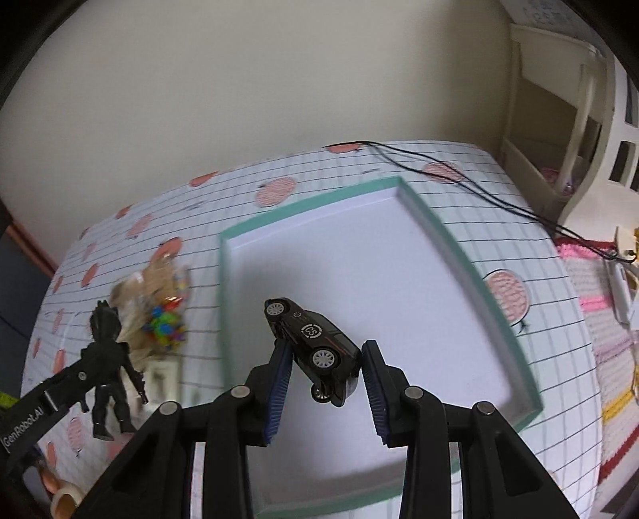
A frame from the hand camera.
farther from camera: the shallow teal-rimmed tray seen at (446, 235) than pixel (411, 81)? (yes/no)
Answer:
no
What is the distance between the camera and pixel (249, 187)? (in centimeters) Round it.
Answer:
Its depth is about 38 cm.
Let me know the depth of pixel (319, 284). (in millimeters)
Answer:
243 mm from the camera.
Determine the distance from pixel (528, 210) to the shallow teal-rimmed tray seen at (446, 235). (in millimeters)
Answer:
It's about 183 mm.
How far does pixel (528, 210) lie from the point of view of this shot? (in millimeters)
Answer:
About 249 mm.
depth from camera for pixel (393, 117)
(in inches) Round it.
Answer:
Somewhere near 15 in.
